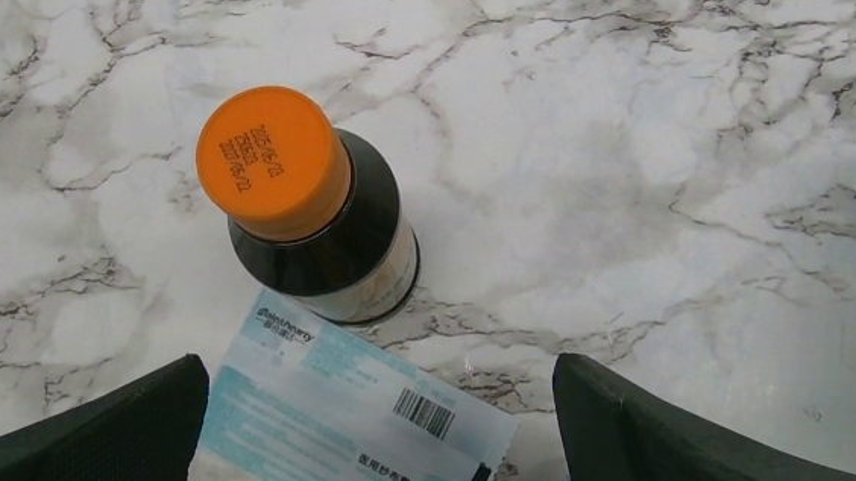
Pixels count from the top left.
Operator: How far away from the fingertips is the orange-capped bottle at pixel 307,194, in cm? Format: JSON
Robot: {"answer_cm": 5.2}
